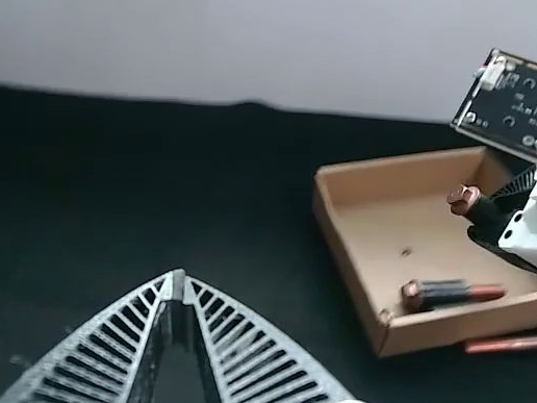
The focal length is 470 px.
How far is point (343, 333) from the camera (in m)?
0.317
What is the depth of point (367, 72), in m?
0.489
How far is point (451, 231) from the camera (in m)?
0.382
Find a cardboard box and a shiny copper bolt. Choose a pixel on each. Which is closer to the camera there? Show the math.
Cardboard box: at (390, 230), depth ≈ 38.2 cm
Shiny copper bolt: at (420, 295), depth ≈ 32.2 cm
Comparison: 32.2 < 38.2
Answer: shiny copper bolt
